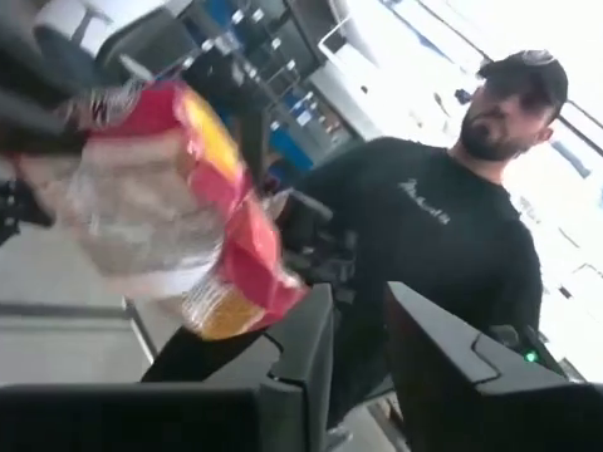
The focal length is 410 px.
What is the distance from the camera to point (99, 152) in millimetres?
136

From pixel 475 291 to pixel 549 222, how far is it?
12.620 ft

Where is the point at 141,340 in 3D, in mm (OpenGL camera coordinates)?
(-775, -560, -2016)

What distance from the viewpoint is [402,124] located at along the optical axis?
4.887 metres

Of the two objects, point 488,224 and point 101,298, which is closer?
point 488,224

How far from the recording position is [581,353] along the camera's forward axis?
13.520ft

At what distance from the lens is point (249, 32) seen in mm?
4913

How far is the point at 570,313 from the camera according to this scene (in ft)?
13.515

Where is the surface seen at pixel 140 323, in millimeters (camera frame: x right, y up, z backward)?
(-816, -496, -2109)

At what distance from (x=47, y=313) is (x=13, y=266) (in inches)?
9.79

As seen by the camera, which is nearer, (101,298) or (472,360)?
(472,360)

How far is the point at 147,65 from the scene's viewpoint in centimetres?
265.8

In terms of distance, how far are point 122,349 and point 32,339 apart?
1.320 ft

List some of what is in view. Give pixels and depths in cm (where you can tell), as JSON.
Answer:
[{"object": "packet", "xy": [172, 202]}, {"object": "person", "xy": [447, 237], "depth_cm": 83.8}]

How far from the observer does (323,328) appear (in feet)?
0.255

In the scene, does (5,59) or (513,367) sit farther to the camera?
(5,59)

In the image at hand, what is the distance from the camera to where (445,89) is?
14.326 feet

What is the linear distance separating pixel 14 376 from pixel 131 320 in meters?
0.695
